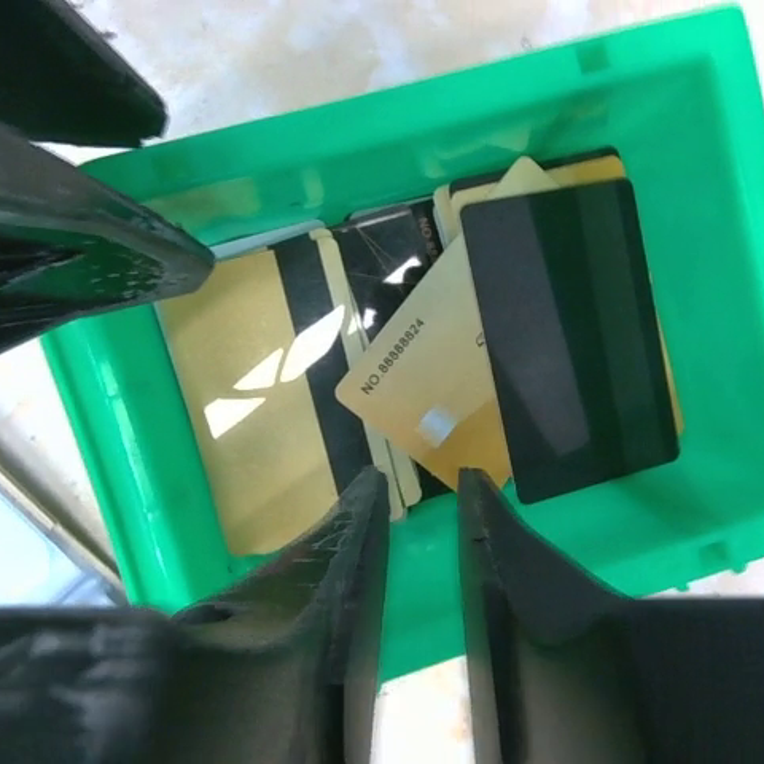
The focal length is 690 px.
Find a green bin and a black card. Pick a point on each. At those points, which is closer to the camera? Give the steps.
Green bin: pixel (643, 91), depth ≈ 15.6 cm
Black card: pixel (554, 242), depth ≈ 19.1 cm
Depths: 15.6 < 19.1
Answer: green bin
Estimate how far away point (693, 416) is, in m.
0.194
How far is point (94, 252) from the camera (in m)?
0.112
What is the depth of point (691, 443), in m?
0.198
